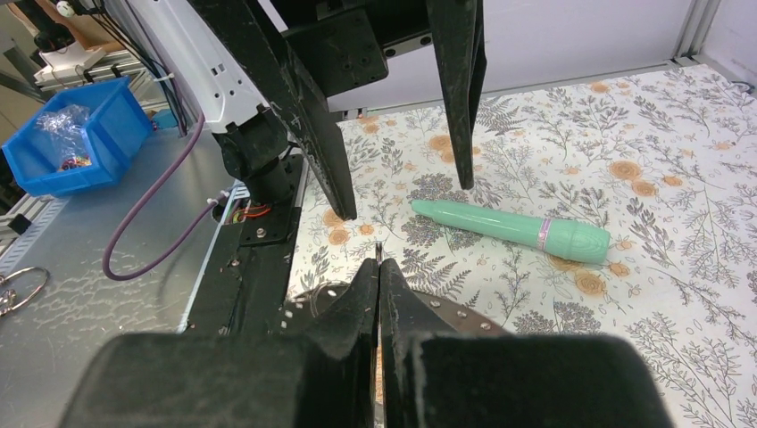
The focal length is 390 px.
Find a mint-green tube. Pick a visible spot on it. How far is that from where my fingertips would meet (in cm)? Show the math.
Where the fingertips would meet: pixel (380, 265), depth ≈ 14.9 cm
Mint-green tube: pixel (566, 238), depth ≈ 41.8 cm
Ahead = object depth - fingertip depth = 41.8 - 14.9 = 26.9 cm
Right of the fingertips ≈ 20.1 cm
Down from the fingertips ≈ 0.4 cm
Total distance = √(ahead² + right² + down²) = √(26.9² + 20.1² + 0.4²) = 33.6 cm
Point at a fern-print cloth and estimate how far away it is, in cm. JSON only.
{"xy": [621, 153], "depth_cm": 54.9}
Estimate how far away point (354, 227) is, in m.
0.538
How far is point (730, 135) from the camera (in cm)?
53.9
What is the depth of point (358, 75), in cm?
20.9
